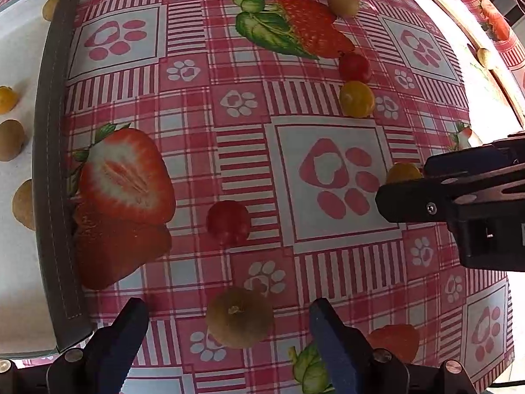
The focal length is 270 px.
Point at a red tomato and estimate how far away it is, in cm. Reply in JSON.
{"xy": [228, 223], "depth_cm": 11.3}
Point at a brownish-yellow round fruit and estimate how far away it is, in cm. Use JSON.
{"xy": [241, 315], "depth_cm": 9.9}
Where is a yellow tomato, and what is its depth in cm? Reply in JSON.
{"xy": [356, 98], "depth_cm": 12.1}
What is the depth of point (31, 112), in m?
0.127
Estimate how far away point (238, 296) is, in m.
0.104
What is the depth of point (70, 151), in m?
0.130
